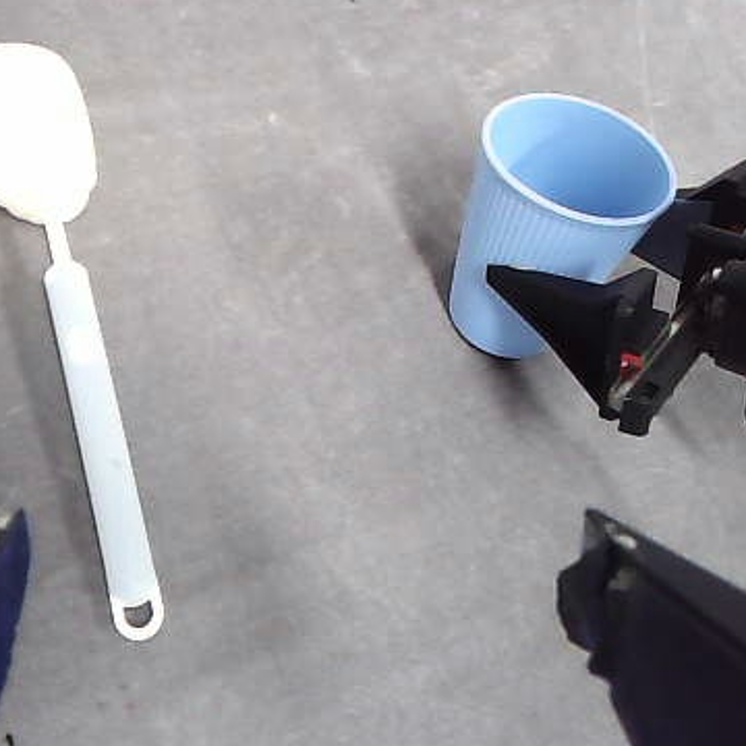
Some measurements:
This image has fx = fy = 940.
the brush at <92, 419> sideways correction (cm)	left by 8.8
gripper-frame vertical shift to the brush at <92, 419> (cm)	down by 8.9
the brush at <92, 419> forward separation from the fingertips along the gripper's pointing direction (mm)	240
